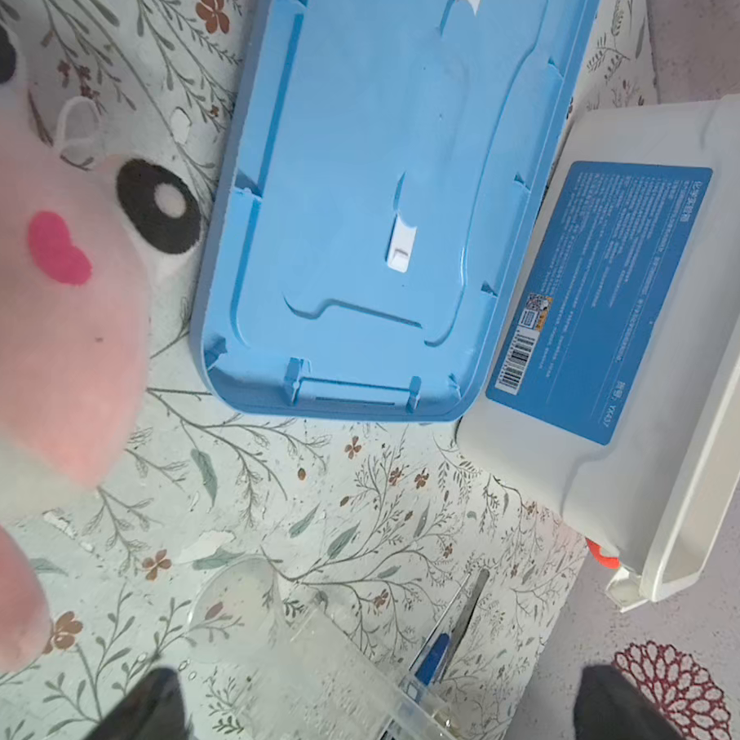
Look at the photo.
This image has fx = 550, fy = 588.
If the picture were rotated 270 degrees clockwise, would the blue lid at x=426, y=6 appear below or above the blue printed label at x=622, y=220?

below

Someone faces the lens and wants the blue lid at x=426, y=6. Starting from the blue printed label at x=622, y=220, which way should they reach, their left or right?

right

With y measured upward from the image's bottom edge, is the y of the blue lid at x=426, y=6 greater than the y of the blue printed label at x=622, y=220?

yes

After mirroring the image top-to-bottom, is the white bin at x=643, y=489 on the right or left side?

right

